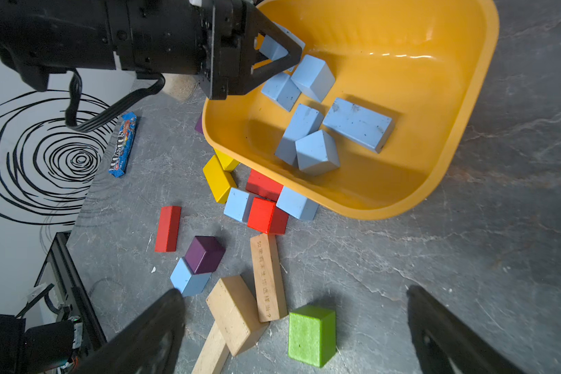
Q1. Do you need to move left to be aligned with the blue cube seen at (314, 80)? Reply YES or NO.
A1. NO

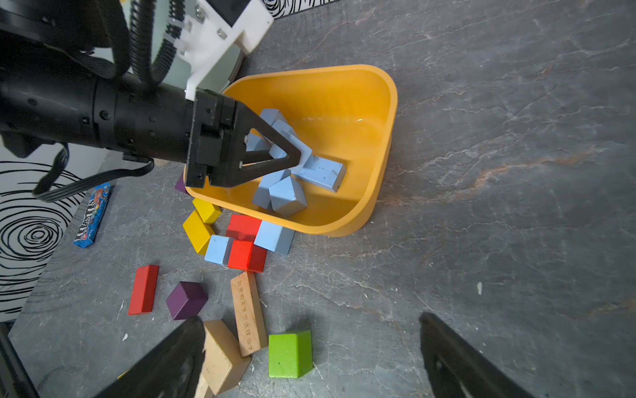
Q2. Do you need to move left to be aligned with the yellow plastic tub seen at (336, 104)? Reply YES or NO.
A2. NO

